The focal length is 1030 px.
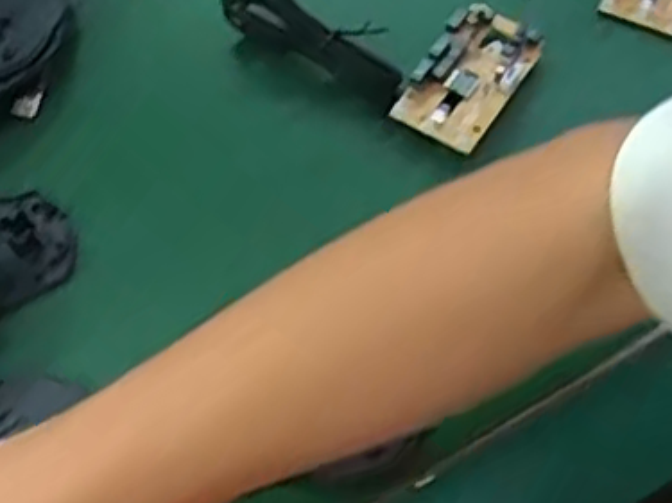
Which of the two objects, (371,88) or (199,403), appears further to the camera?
(371,88)

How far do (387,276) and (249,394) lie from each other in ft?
0.200

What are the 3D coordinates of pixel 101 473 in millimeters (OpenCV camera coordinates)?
(-77, 73, 343)

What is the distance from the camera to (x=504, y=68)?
49.4 centimetres

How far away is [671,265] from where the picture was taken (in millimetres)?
305

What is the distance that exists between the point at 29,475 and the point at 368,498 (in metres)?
0.160

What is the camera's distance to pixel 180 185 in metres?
0.513

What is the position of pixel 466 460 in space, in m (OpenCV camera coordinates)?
(0.056, 0.090, 0.440)

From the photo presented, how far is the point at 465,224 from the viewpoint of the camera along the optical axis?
328 millimetres

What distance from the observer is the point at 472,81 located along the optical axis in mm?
500

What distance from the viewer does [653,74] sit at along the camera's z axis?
515 millimetres

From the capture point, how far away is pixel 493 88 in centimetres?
49.7

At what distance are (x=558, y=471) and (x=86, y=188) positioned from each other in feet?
0.858

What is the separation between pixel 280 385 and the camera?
1.127 feet

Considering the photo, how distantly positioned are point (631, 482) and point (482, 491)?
0.203 feet

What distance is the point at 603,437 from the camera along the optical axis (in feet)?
1.382

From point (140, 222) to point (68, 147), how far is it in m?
0.056

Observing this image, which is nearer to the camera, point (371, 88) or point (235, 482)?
point (235, 482)

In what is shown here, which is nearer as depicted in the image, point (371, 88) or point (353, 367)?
point (353, 367)

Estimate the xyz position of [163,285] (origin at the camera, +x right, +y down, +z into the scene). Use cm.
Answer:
(-8.1, 1.6, 49.0)

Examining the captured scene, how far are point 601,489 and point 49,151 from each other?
30.8 cm
